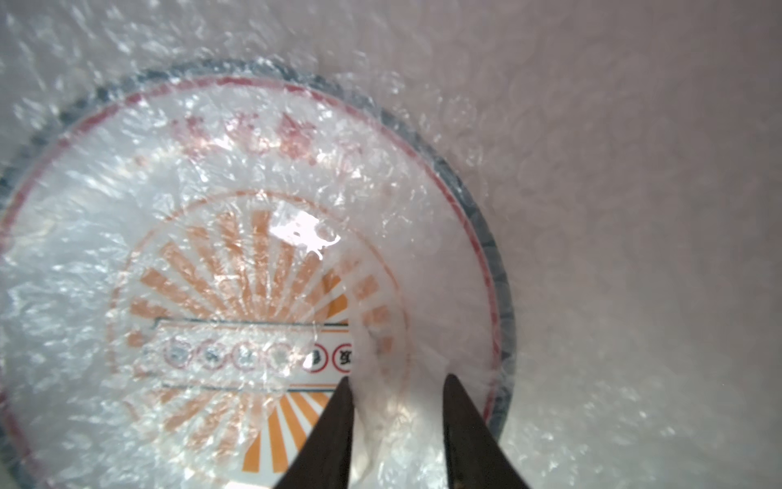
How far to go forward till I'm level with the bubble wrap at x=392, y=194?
4.0 centimeters more.
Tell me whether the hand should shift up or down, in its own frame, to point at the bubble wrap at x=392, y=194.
Shift up.
